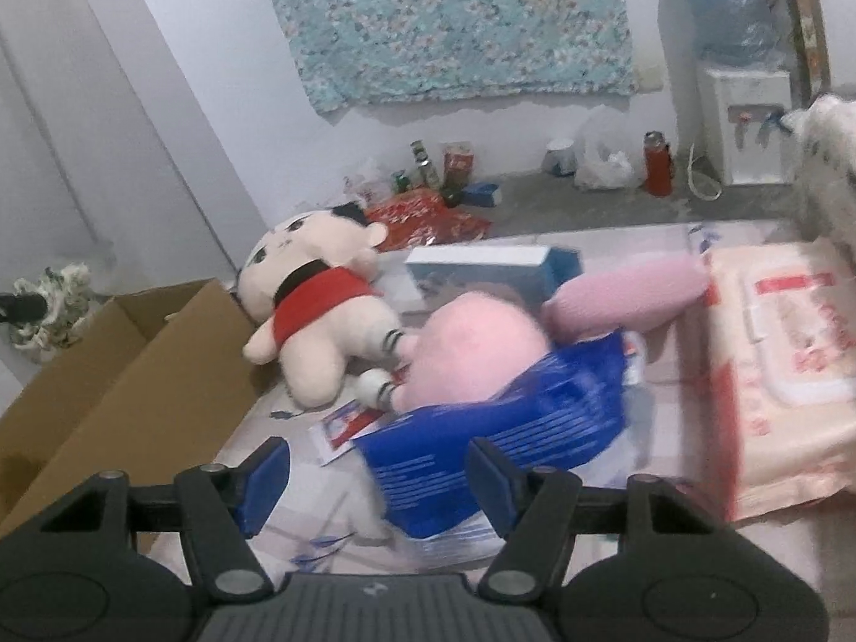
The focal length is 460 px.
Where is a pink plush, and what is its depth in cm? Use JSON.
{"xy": [486, 336], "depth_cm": 27.1}
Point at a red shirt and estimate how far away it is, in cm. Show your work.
Location: (319, 306)
Opposite edges: (272, 325), (359, 276)
Size in pixels = sqrt((359 - 272)^2 + (325 - 276)^2) = 100 px
True size: about 8.8 cm
Depth = focal length * true size / size in pixels = 460 * 8.8 / 100 = 40.5 cm
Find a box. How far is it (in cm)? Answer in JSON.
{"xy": [122, 386], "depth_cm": 34.4}
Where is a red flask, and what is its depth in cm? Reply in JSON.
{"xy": [658, 162], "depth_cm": 115.3}
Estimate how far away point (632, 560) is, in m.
0.062
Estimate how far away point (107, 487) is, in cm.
8.6
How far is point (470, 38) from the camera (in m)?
1.315
